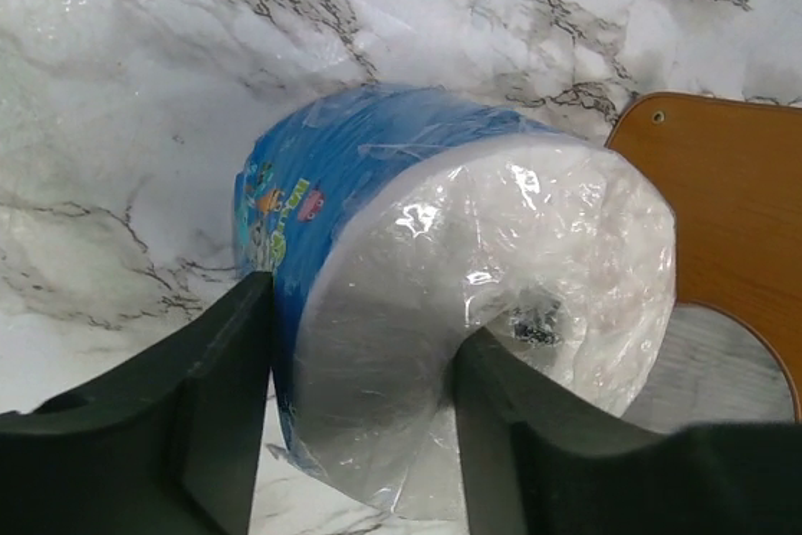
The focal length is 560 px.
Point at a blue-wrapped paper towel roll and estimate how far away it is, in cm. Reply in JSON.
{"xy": [416, 217], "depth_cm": 11.2}
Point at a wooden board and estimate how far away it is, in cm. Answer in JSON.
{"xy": [752, 177], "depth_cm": 20.4}
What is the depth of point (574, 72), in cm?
24.5
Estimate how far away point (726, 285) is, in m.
0.202
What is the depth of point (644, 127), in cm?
25.1
